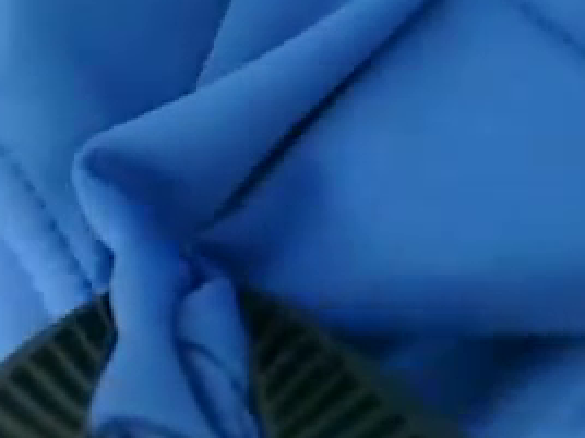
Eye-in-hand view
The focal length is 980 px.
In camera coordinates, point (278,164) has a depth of 5.1 in.
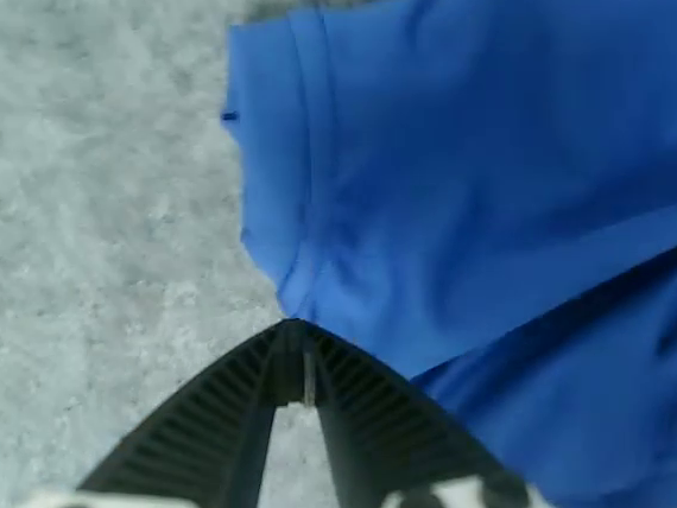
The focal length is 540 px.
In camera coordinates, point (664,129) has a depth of 6.1 in.
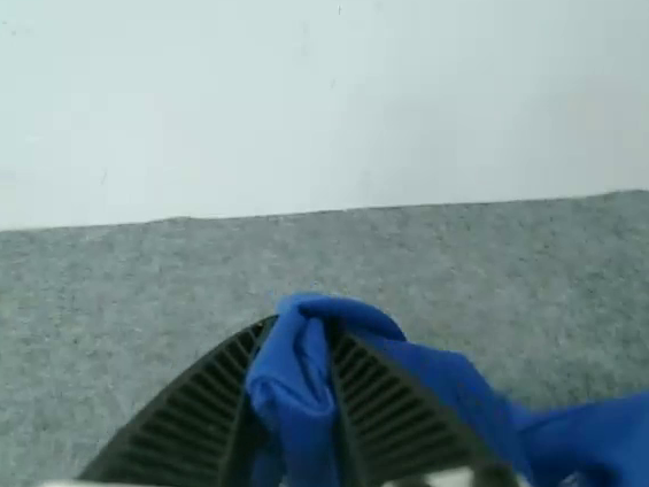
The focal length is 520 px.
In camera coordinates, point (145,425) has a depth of 3.6 in.
